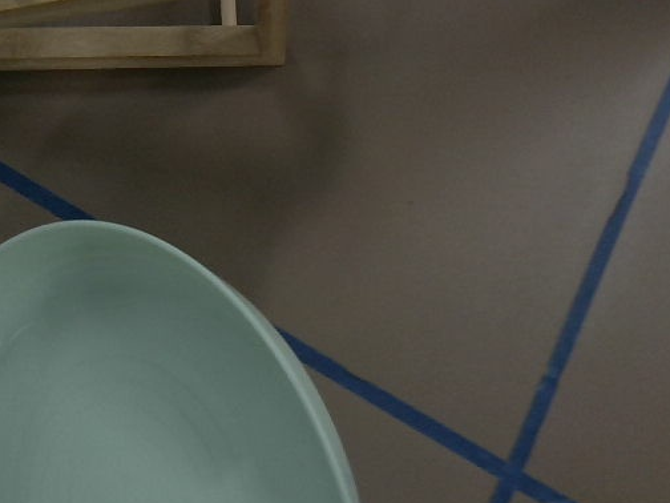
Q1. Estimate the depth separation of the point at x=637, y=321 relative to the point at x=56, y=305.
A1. 139 mm

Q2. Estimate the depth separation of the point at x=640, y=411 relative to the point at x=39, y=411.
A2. 125 mm

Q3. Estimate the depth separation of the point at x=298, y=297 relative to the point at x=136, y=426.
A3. 126 mm

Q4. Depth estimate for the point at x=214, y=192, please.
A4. 334 mm

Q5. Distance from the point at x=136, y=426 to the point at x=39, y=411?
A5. 41 mm

